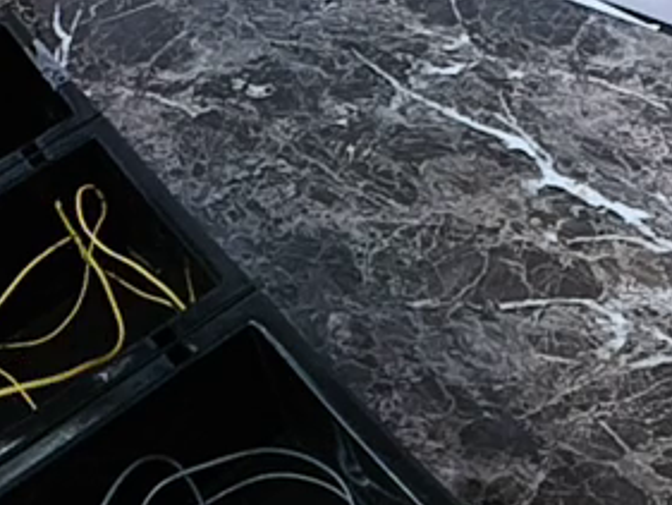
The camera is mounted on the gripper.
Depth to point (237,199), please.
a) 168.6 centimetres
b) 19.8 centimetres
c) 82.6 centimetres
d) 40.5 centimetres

d

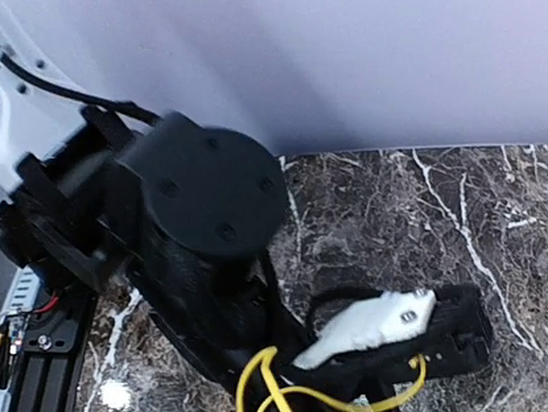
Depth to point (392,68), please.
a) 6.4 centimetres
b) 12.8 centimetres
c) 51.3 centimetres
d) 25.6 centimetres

c

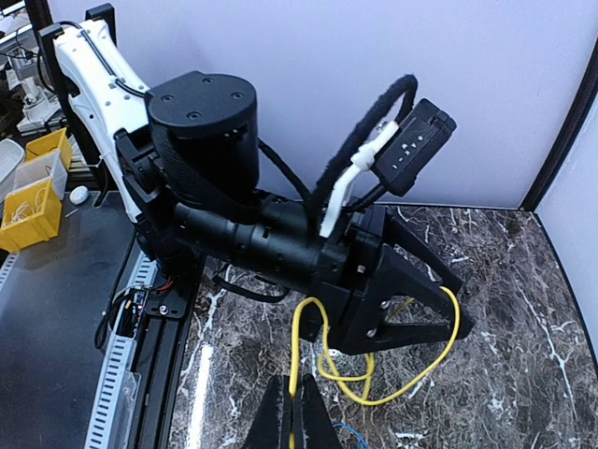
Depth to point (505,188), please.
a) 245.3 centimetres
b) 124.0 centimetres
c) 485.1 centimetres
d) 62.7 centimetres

d

